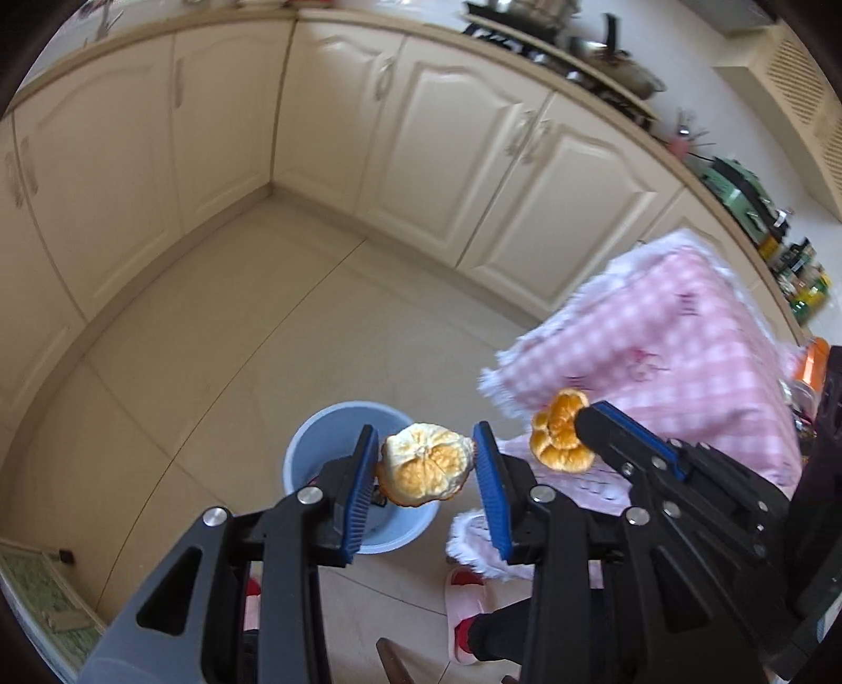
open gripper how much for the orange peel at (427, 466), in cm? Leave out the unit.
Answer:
3.2
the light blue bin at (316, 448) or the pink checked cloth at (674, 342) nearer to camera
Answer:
pink checked cloth
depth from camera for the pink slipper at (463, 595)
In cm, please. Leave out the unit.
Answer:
56.2
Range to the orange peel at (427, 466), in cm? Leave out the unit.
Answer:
11.1
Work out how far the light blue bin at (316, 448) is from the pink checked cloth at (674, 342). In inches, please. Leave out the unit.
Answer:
21.5
